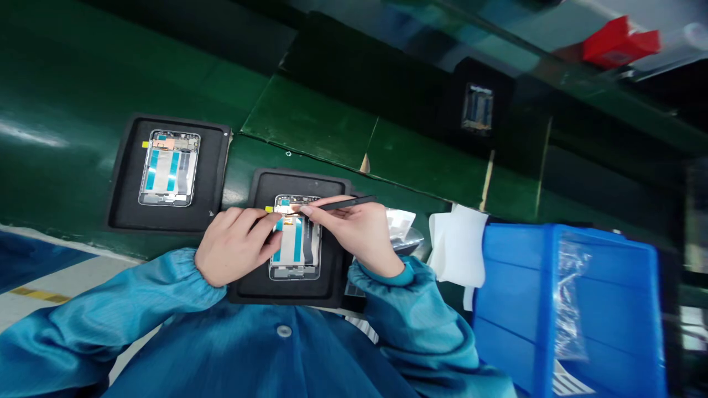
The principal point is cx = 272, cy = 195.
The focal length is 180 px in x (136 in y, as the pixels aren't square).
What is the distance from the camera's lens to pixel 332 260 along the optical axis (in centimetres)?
26.9

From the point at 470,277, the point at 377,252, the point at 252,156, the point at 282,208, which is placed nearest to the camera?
the point at 377,252

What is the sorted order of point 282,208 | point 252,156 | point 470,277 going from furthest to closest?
1. point 470,277
2. point 252,156
3. point 282,208

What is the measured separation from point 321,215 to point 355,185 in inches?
6.86

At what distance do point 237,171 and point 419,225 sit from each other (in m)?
0.409

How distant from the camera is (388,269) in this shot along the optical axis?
195 millimetres

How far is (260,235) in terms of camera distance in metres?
0.199

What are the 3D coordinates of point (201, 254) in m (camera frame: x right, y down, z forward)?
(-0.084, 0.093, 0.207)

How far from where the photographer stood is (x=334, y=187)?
28.5cm

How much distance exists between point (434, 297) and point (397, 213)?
185 millimetres

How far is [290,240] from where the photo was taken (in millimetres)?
261

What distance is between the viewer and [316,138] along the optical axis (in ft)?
1.088

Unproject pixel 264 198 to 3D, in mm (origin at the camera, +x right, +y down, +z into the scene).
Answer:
(-11, 8, 269)

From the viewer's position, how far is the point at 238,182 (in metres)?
0.318

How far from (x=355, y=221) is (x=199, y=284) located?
0.197 metres

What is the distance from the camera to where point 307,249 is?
264 millimetres

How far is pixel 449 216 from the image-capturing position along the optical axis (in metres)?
0.368

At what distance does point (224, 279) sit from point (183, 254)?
6.6cm

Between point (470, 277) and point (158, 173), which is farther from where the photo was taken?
point (470, 277)

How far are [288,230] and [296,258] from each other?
54 millimetres

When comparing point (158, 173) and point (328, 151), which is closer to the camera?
point (158, 173)

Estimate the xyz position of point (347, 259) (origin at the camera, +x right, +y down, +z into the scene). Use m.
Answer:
(0.117, 0.131, 0.270)
